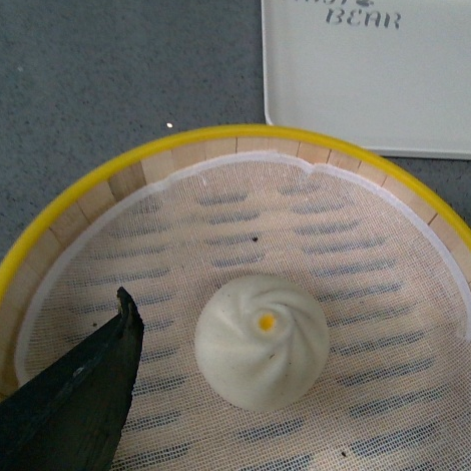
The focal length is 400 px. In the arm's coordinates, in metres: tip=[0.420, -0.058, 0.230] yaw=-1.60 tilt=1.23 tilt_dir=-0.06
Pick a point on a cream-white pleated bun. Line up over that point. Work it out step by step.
Cream-white pleated bun: pixel (261, 331)
Where the gripper would land: (275, 409)
Gap right in the picture ≈ -0.008 m
Gap up in the picture ≈ 0.022 m
Picture right, in the arm's axes = (cos(yaw), sin(yaw)) = (cos(-1.60), sin(-1.60)) = (-0.029, -1.000)
Picture up, in the arm's axes = (-sin(yaw), cos(yaw)) = (1.000, -0.029)
Move = gap right · picture right + gap up · picture up = -0.008 · (-0.029, -1.000) + 0.022 · (1.000, -0.029) = (0.022, 0.007) m
New position = tip + move = (0.420, -0.058) + (0.022, 0.007) = (0.442, -0.051) m
Length of the move = √(0.022² + 0.007²) = 0.023 m
Lined up before the move (within 0.02 m)? 0.023 ≥ 0.02, so no
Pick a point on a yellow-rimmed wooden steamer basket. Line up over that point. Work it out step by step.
Yellow-rimmed wooden steamer basket: pixel (197, 209)
Where the gripper would land: (275, 409)
Gap right in the picture ≈ -0.043 m
Gap up in the picture ≈ 0.104 m
Picture right, in the arm's axes = (cos(yaw), sin(yaw)) = (cos(-1.60), sin(-1.60)) = (-0.029, -1.000)
Picture up, in the arm's axes = (-sin(yaw), cos(yaw)) = (1.000, -0.029)
Move = gap right · picture right + gap up · picture up = -0.043 · (-0.029, -1.000) + 0.104 · (1.000, -0.029) = (0.105, 0.040) m
New position = tip + move = (0.420, -0.058) + (0.105, 0.040) = (0.525, -0.018) m
Length of the move = √(0.105² + 0.040²) = 0.112 m
Lined up before the move (within 0.02 m)? 0.112 ≥ 0.02, so no
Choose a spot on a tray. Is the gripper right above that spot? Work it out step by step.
Tray: pixel (392, 67)
Where the gripper would land: (275, 409)
Gap right in the picture ≈ 0.106 m
Gap up in the picture ≈ 0.298 m
Picture right, in the arm's axes = (cos(yaw), sin(yaw)) = (cos(-1.60), sin(-1.60)) = (-0.029, -1.000)
Picture up, in the arm's axes = (-sin(yaw), cos(yaw)) = (1.000, -0.029)
Move = gap right · picture right + gap up · picture up = 0.106 · (-0.029, -1.000) + 0.298 · (1.000, -0.029) = (0.295, -0.115) m
New position = tip + move = (0.420, -0.058) + (0.295, -0.115) = (0.715, -0.173) m
Length of the move = √(0.295² + (-0.115)²) = 0.317 m
Lined up (within 0.02 m)? 0.317 ≥ 0.02, so no
